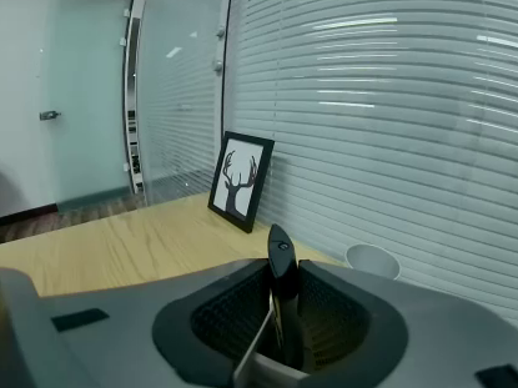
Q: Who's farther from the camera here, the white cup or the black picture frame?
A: the black picture frame
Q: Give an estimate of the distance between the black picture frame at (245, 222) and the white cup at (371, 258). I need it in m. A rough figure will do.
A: 0.26 m
